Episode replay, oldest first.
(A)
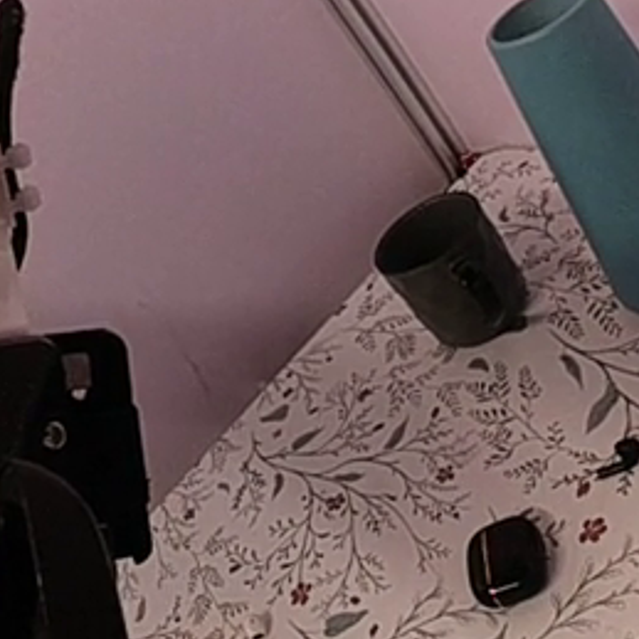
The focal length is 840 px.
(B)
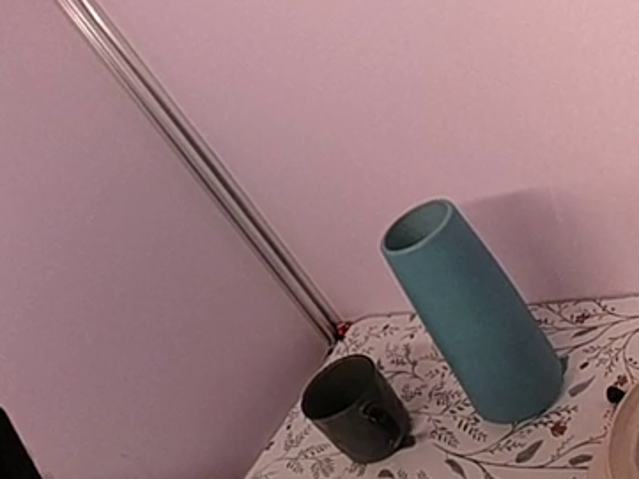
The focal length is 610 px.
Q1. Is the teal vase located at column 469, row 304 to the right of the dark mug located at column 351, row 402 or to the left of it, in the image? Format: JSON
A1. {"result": "right"}

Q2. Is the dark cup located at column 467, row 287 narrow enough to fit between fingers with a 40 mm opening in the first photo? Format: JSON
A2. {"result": false}

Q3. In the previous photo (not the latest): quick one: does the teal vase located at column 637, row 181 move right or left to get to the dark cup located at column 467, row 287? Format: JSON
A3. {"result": "left"}

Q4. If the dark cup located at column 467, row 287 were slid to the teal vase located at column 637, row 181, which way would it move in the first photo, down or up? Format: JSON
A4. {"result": "up"}

